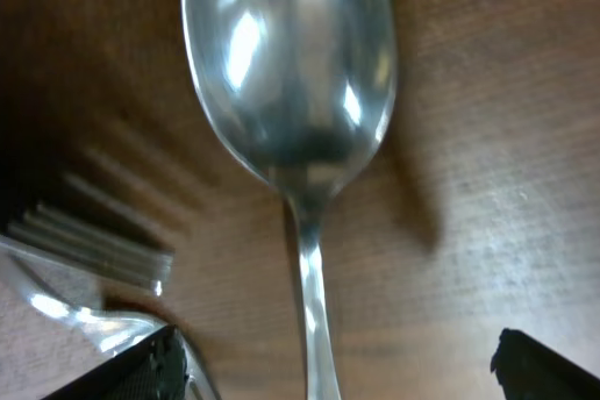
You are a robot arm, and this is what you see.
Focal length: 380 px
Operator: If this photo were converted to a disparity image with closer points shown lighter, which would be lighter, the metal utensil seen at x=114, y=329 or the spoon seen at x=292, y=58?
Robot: the spoon
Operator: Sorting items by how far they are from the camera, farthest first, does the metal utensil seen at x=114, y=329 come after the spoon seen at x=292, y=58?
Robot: no
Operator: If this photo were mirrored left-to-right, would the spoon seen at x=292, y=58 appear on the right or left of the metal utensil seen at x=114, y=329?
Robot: left
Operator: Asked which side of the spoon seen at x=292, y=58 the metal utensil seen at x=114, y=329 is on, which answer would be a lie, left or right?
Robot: right
